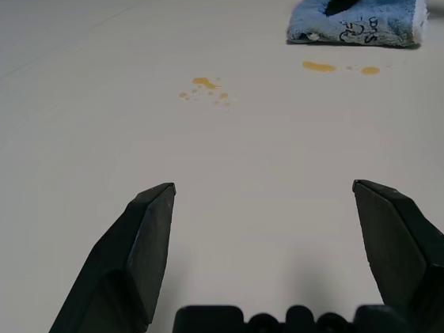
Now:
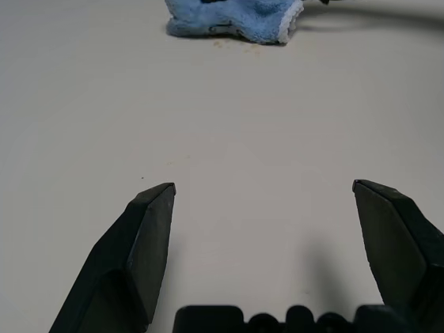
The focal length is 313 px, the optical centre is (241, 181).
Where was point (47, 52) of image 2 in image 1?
[22, 85]
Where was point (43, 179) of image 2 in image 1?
[22, 215]
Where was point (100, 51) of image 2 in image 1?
[76, 81]
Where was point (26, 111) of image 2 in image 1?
[2, 146]
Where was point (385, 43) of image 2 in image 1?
[358, 56]
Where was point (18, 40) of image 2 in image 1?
out of view
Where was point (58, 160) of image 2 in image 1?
[38, 194]
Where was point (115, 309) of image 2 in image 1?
on the gripper
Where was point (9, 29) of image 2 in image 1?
out of view
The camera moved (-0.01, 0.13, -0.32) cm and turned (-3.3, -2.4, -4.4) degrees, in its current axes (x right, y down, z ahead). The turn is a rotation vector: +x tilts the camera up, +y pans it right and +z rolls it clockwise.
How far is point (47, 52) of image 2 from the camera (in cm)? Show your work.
In image 1: (22, 85)
Lens distortion: small
With the camera's turn undone = (22, 85) rotated by (3.3, 2.4, 4.4) degrees = (45, 52)
Parallax in x = 45 - 47 = -2 px, too small to triangulate
Estimated depth: about 37.6 cm
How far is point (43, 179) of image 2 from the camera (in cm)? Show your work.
In image 1: (22, 215)
Lens distortion: small
With the camera's turn undone = (22, 215) rotated by (3.3, 2.4, 4.4) degrees = (40, 180)
Parallax in x = 40 - 43 = -3 px, too small to triangulate
Estimated depth: about 22.3 cm
